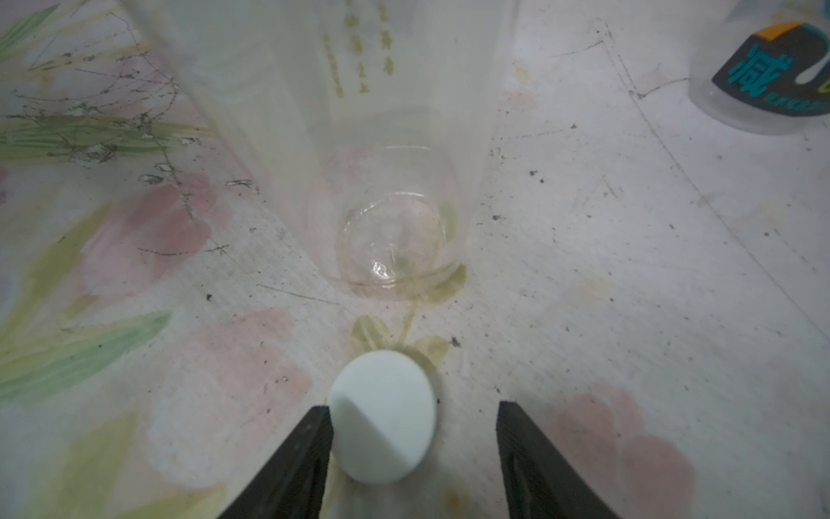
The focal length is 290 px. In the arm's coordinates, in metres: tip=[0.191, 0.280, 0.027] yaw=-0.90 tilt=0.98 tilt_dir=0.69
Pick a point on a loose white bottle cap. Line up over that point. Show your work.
Loose white bottle cap: pixel (381, 416)
Spot straight below the gripper: (413, 419)
Gap right in the picture ≈ -0.011 m
Gap up in the picture ≈ 0.001 m
Picture right, in the arm's axes = (cos(yaw), sin(yaw)) = (cos(-0.90), sin(-0.90)) = (0.622, -0.783)
Picture up, in the arm's axes = (-sin(yaw), cos(yaw)) = (0.783, 0.622)
Move = gap right × picture right + gap up × picture up = -0.011 × (0.622, -0.783) + 0.001 × (0.783, 0.622) = (-0.006, 0.009) m
New position = tip + move = (0.191, 0.280) + (-0.006, 0.009) = (0.185, 0.289) m
Distance to move = √((-0.006)² + 0.009²) = 0.011 m
Already lined up (within 0.02 m)? 0.011 < 0.02, so yes
